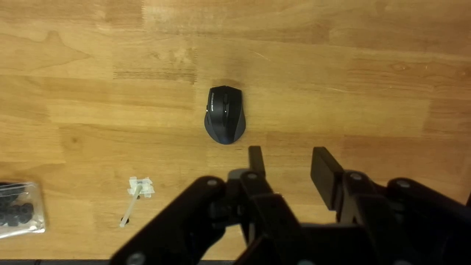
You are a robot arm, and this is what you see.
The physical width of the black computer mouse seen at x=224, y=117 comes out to 6.5 centimetres.
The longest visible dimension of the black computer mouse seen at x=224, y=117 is 10.3 centimetres.
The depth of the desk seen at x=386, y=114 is 49.1 centimetres.
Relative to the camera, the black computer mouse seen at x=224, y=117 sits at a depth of 45.0 centimetres.
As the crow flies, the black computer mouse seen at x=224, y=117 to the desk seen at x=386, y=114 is 29.7 centimetres.
